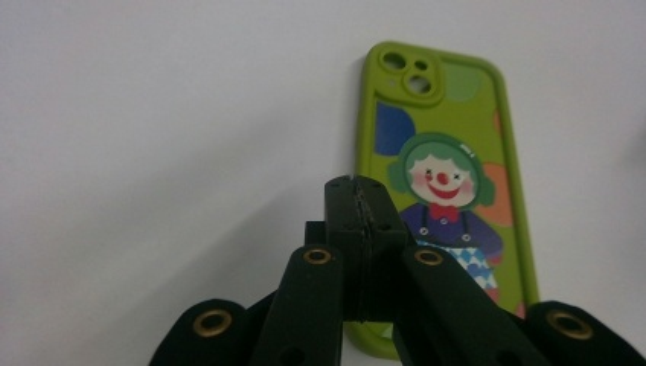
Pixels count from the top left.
Question: From where this photo was taken, how far away is point 415,54, in centimeters? Reply in plain English.
Answer: Point 415,54 has a depth from the camera of 17.4 centimeters.

Question: From where this photo was taken, how far away is point 179,83, in centimeters? Reply in plain English.
Answer: Point 179,83 has a depth from the camera of 16.4 centimeters.

Question: From where this photo was taken, how far away is point 465,153, in centimeters? Reply in plain English.
Answer: Point 465,153 has a depth from the camera of 15.3 centimeters.

Question: From where this photo was taken, how far away is point 230,199, in centimeters? Reply in plain English.
Answer: Point 230,199 has a depth from the camera of 14.2 centimeters.

Question: From where this photo was taken, how far away is point 433,139, in centimeters? Reply in plain English.
Answer: Point 433,139 has a depth from the camera of 15.4 centimeters.

Question: From where this photo was taken, how far away is point 567,256, in centimeters? Reply in plain English.
Answer: Point 567,256 has a depth from the camera of 14.9 centimeters.

Question: How far away does point 354,319 sit from the point where this was shot, in centimeters? Reply in plain English.
Answer: Measured from the camera, point 354,319 is 8.1 centimeters away.

